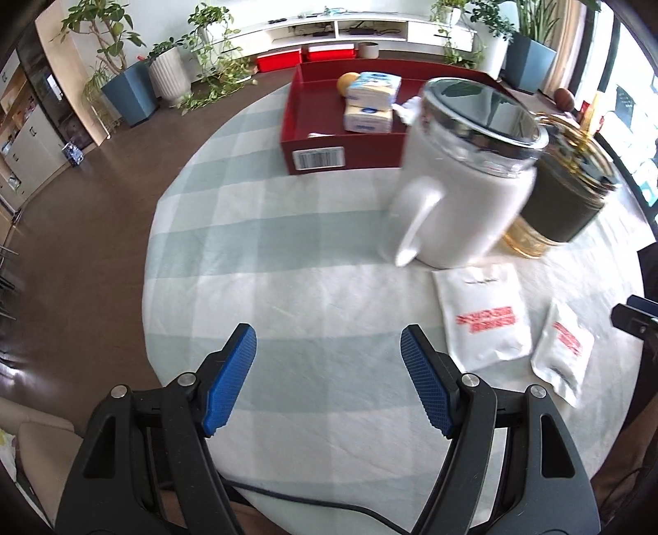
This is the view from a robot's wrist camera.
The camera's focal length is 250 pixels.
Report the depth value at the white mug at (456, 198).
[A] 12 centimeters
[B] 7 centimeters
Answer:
[A] 12 centimeters
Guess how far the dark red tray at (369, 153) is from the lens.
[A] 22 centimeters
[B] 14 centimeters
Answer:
[A] 22 centimeters
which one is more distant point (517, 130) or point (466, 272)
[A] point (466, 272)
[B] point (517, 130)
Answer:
[A] point (466, 272)
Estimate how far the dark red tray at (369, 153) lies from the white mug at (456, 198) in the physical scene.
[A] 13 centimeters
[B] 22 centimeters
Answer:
[A] 13 centimeters
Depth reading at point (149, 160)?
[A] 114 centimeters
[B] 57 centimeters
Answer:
[A] 114 centimeters
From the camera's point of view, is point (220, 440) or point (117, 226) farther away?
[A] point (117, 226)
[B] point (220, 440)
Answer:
[A] point (117, 226)
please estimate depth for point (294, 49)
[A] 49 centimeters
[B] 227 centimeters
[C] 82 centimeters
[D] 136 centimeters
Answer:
[D] 136 centimeters
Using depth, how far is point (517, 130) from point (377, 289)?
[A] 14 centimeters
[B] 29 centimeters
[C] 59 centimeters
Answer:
[A] 14 centimeters
